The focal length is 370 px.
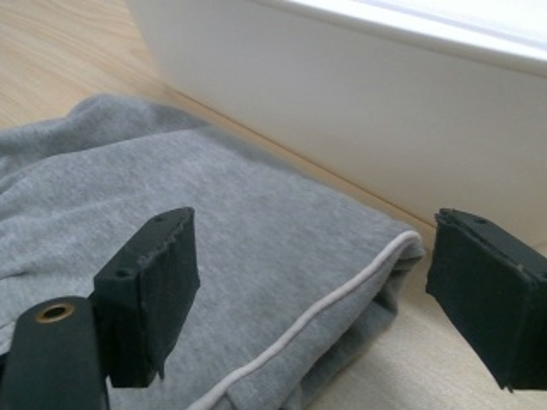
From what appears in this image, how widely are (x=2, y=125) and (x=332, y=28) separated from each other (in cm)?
25.3

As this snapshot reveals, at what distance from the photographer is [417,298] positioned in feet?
0.506

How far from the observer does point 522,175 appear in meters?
0.125

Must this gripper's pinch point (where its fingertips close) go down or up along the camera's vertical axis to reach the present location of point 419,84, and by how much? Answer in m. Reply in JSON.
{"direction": "up", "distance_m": 0.047}

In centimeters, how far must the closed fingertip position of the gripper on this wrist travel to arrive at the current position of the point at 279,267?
4.9

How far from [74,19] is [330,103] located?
0.319 metres

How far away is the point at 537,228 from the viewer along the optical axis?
0.464ft

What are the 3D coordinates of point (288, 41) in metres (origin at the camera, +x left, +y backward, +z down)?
(-0.006, -0.140, -0.062)

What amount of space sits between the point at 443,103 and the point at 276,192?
0.089 metres

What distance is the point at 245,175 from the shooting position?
0.194 meters

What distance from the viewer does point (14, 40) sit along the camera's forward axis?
1.113 ft

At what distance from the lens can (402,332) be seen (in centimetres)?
14.7

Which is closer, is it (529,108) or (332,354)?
(529,108)

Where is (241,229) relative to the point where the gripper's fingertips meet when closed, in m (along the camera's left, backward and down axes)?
(0.025, -0.062, 0.003)

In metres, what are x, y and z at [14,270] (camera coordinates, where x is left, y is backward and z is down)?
(0.113, -0.162, 0.029)

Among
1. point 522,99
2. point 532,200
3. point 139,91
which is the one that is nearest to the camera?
point 522,99

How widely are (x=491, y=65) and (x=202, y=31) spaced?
12.8cm

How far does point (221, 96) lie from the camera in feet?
0.713

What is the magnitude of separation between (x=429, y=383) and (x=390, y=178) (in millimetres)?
85

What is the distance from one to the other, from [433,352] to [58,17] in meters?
0.418

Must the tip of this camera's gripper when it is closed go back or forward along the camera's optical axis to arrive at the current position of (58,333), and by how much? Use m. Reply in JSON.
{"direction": "back", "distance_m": 0.053}

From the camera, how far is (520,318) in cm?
6.6

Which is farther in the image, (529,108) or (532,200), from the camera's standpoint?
(532,200)

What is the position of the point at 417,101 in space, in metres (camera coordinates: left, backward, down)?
(-0.049, -0.125, -0.035)

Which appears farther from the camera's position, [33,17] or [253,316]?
[33,17]

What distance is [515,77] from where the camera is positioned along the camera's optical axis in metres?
0.100

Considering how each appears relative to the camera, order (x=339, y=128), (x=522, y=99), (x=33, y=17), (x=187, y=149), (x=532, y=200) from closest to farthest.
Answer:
(x=522, y=99)
(x=532, y=200)
(x=339, y=128)
(x=187, y=149)
(x=33, y=17)
